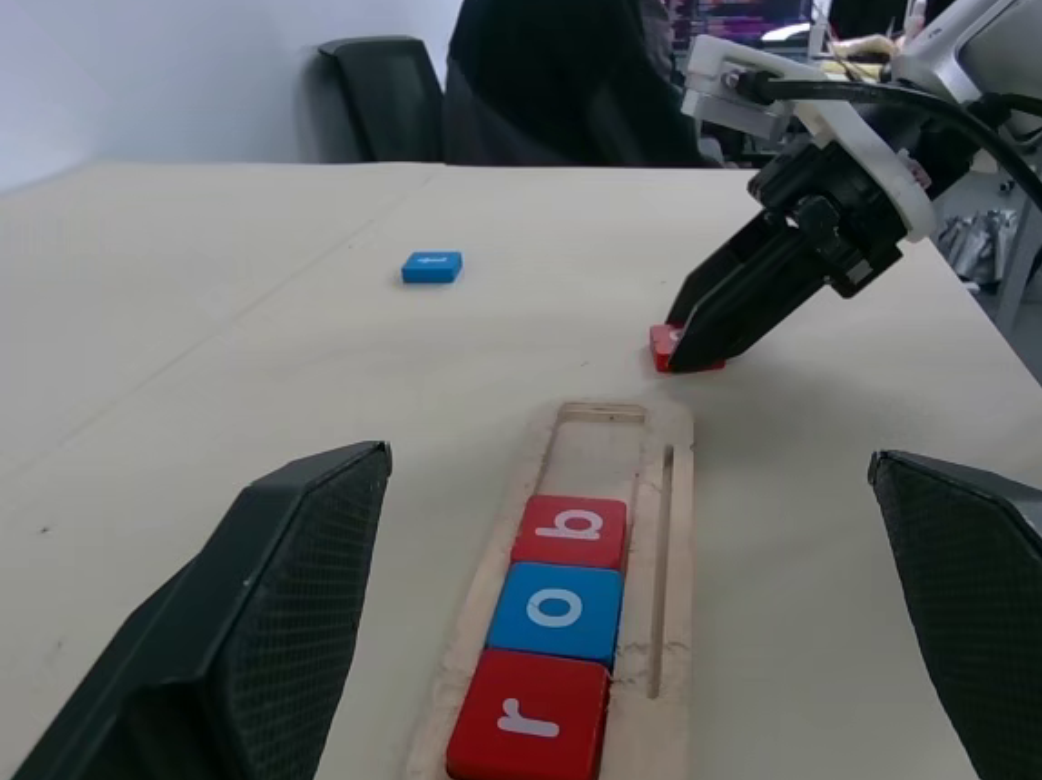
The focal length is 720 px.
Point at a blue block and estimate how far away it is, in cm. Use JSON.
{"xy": [554, 612], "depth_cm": 17.6}
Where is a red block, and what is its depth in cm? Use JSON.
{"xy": [530, 726], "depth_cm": 14.8}
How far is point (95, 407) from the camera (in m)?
0.301
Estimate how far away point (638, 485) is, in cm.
23.4
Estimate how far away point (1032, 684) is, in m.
0.067
